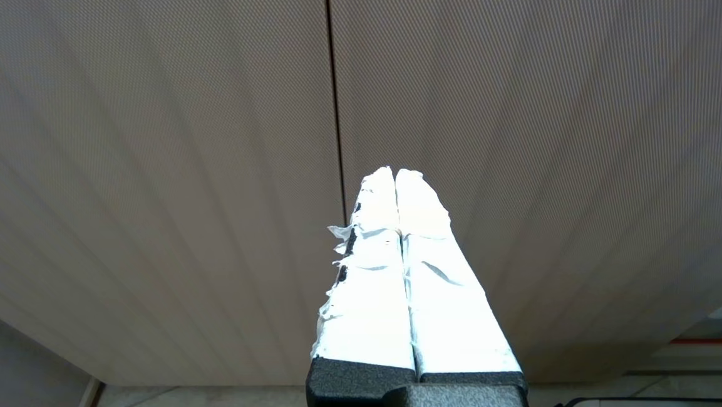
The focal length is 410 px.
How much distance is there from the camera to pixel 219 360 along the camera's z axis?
0.58 m

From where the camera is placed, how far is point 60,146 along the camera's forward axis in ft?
0.90

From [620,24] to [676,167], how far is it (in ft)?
0.45

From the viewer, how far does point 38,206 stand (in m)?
0.32

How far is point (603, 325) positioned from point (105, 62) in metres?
0.56

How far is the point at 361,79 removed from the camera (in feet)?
0.77

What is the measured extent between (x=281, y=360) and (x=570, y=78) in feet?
1.66

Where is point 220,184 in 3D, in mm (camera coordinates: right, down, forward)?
(-104, -14, 301)

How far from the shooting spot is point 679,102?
248 millimetres

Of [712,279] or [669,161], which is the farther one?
[712,279]

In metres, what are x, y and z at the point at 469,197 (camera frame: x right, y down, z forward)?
(0.083, -0.004, 0.311)

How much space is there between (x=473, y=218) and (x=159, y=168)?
9.47 inches

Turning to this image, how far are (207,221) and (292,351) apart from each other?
0.29 m

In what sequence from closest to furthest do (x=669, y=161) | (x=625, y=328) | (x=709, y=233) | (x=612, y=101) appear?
(x=612, y=101) → (x=669, y=161) → (x=709, y=233) → (x=625, y=328)

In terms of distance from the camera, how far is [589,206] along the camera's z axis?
12.61 inches

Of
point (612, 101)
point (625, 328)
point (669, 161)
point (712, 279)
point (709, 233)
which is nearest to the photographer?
point (612, 101)

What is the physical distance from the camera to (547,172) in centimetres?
29.2

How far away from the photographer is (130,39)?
21.8 centimetres

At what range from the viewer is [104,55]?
0.23 meters

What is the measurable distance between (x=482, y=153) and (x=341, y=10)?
0.437ft

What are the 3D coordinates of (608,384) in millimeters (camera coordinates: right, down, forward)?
(429, 312, 695)

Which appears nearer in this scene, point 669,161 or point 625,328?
point 669,161

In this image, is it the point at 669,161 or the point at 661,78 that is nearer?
the point at 661,78
